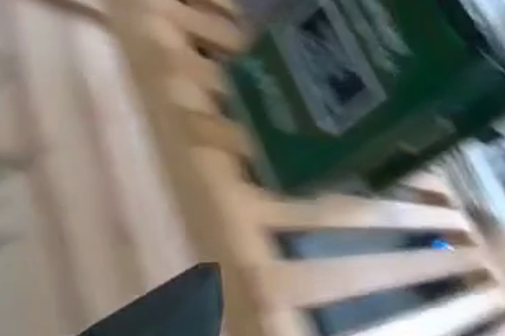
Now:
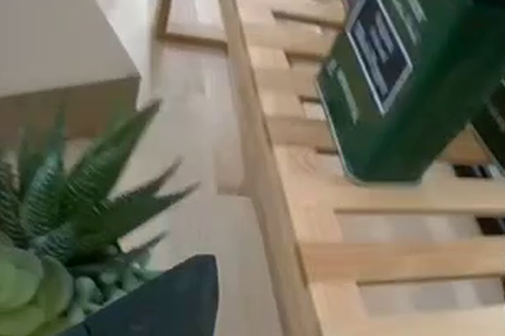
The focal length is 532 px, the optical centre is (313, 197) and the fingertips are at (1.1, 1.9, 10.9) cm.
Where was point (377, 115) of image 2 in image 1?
[326, 133]
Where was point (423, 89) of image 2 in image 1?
[390, 120]
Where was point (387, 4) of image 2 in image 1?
[351, 23]
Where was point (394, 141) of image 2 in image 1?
[336, 163]
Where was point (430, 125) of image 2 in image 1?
[372, 152]
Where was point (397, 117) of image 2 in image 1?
[351, 141]
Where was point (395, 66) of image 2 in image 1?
[350, 86]
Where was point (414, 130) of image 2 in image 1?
[358, 155]
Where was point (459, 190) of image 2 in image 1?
[343, 208]
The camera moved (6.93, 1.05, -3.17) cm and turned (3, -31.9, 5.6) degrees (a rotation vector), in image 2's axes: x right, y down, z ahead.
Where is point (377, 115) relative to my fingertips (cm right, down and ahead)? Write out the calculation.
Same point in image 1: (326, 133)
Lens distortion: small
With the camera's turn undone = (326, 133) rotated by (-3, 31.9, -5.6) degrees = (654, 135)
Disparity in x = 654 - 377 = 277 px
Pixels from centre = 654 - 313 = 341 px
Depth = (focal length * move right - pixels from centre * move ahead) / disparity = (532 * 6.93 - 341 * (-3.17)) / 277 = (3686.76 - (-1080.97)) / 277 = 4767.73 / 277 = 17.2 cm
Right of the camera = (x - centre x) * depth / focal length = (377 - 313) * 17.2 / 532 = 2.1 cm
Down from the camera = (y - centre y) * depth / focal length = (115 - 197) * 17.2 / 532 = -2.7 cm
Offset = (right, down, depth) - fingertips = (2.1, -2.7, 17.2) - (1.1, 1.9, 10.9) = (1.0, -4.6, 6.3) cm
Between the fingers? no
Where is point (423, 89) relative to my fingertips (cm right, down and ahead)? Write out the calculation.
Same point in image 1: (390, 120)
Lens distortion: small
With the camera's turn undone = (390, 120) rotated by (-3, 31.9, -5.6) degrees = (748, 104)
Disparity in x = 748 - 423 = 325 px
Pixels from centre = 748 - 313 = 435 px
Depth = (focal length * move right - pixels from centre * move ahead) / disparity = (532 * 6.93 - 435 * (-3.17)) / 325 = (3686.76 - (-1378.95)) / 325 = 5065.71 / 325 = 15.6 cm
Right of the camera = (x - centre x) * depth / focal length = (423 - 313) * 15.6 / 532 = 3.2 cm
Down from the camera = (y - centre y) * depth / focal length = (89 - 197) * 15.6 / 532 = -3.2 cm
Offset = (right, down, depth) - fingertips = (3.2, -3.2, 15.6) - (1.1, 1.9, 10.9) = (2.1, -5.1, 4.7) cm
Between the fingers? no
